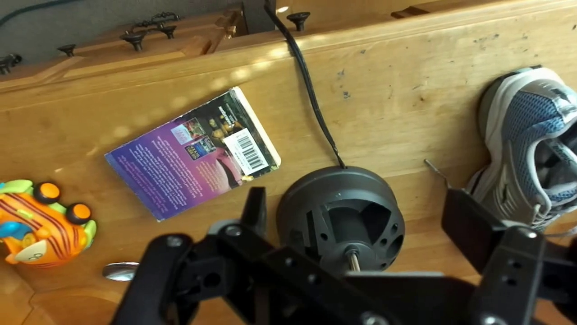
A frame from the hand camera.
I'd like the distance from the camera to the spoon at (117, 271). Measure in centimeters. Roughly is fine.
Around 48 centimeters
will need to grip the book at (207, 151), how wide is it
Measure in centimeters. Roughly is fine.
Around 10 centimeters
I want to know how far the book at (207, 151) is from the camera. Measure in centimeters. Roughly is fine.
Around 37 centimeters
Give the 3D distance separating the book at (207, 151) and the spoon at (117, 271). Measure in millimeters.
Around 252 millimeters
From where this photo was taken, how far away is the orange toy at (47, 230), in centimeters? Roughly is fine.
Around 39 centimeters
